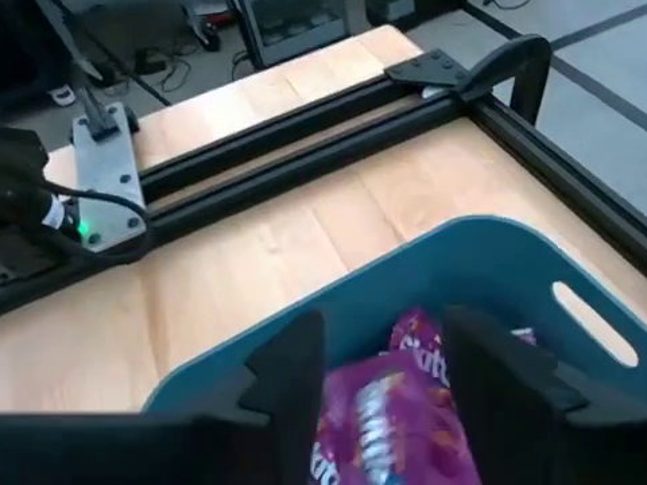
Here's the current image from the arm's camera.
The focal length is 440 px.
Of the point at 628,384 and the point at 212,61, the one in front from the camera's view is the point at 628,384.
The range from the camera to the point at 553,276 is 204 mm.
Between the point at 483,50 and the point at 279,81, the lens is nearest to the point at 279,81.
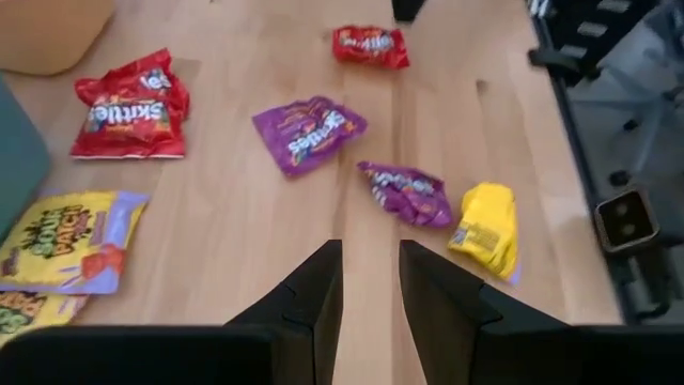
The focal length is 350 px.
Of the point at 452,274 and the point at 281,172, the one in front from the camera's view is the point at 452,274.
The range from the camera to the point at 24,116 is 226 mm.
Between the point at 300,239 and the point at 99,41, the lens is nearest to the point at 300,239.
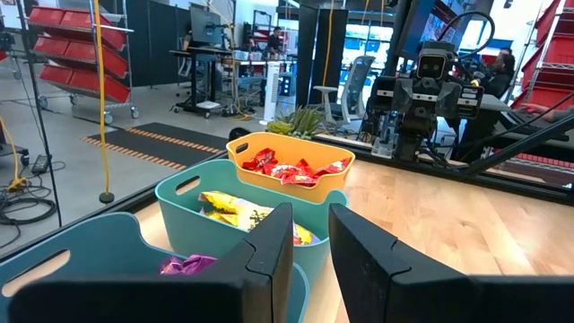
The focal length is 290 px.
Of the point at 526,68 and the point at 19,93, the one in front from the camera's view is the point at 526,68.
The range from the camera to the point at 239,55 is 4460 mm.
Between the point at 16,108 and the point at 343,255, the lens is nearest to the point at 343,255.
